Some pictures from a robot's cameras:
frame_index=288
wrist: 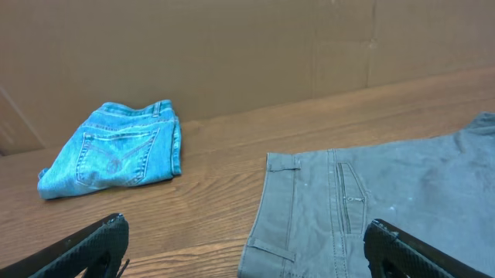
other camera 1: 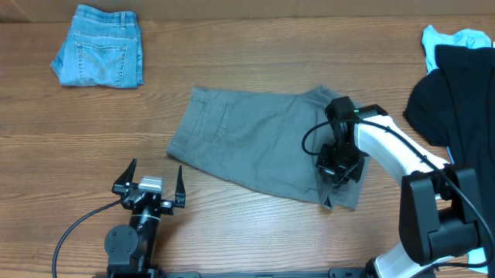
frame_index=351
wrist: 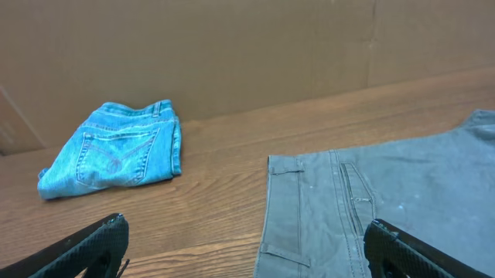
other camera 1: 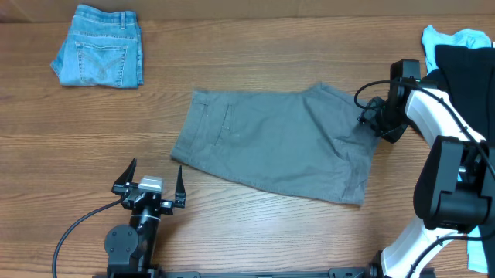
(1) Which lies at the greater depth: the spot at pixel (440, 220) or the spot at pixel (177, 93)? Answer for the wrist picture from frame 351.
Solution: The spot at pixel (177, 93), by depth.
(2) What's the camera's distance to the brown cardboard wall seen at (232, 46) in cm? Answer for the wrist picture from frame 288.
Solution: 54.1 cm from the camera.
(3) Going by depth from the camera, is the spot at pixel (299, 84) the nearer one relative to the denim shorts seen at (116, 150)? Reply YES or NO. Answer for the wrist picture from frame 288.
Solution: NO
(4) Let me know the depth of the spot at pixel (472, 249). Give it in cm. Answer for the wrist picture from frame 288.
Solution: 24.7 cm.
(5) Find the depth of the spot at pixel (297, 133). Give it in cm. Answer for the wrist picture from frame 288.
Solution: 49.5 cm.
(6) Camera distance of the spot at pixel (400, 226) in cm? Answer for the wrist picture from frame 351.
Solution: 28.2 cm, roughly.
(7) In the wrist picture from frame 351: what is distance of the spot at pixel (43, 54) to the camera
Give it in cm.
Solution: 49.9 cm from the camera.
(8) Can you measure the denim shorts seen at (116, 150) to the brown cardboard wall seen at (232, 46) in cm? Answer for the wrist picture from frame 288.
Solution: Just about 31.4 cm.
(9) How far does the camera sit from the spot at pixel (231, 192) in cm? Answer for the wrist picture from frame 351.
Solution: 37.2 cm.
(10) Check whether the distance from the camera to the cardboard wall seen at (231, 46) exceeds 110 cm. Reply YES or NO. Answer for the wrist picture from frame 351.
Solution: NO
